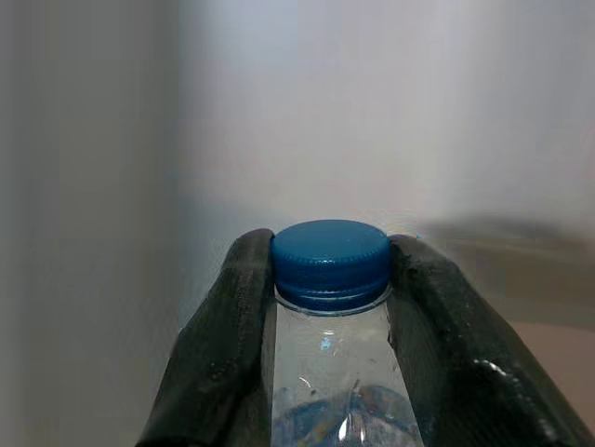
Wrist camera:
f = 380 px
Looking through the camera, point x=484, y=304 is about seven centimetres away.
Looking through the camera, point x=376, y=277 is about eight centimetres away.
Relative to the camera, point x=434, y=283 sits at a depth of seven centimetres.
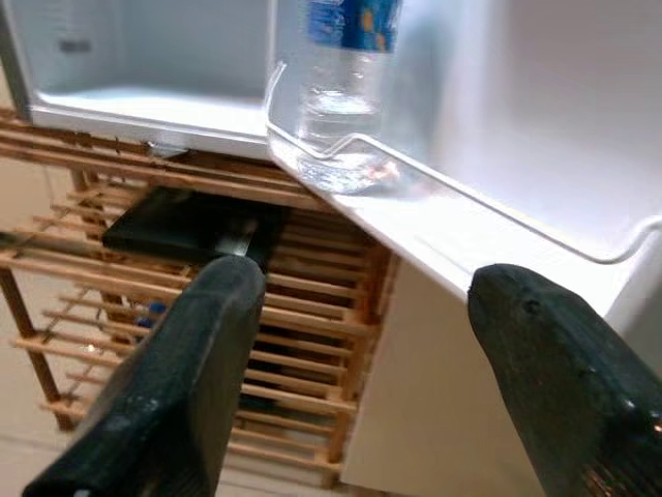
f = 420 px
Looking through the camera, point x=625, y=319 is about seventeen centimetres away.
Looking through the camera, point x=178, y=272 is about sixty-three centimetres away.
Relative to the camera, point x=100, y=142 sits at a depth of fifty-four centimetres.
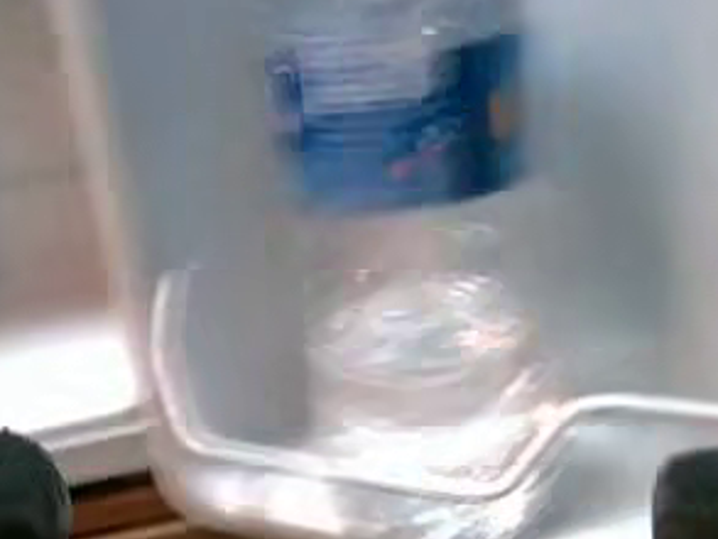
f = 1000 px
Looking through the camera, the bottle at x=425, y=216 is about twenty-seven centimetres away.
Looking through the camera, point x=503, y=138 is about twenty-six centimetres away.
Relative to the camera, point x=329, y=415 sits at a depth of twenty-eight centimetres.
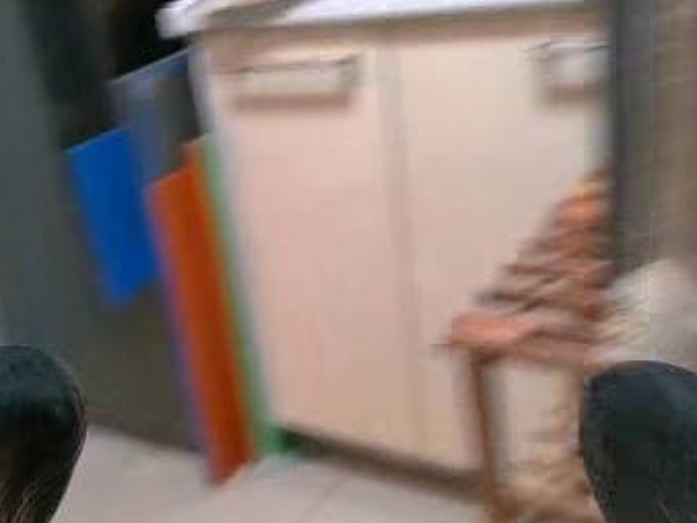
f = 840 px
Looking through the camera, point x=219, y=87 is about one hundred fifteen centimetres away.
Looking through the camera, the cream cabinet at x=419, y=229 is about one hundred eight centimetres away.
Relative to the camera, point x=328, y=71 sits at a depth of one hundred five centimetres.
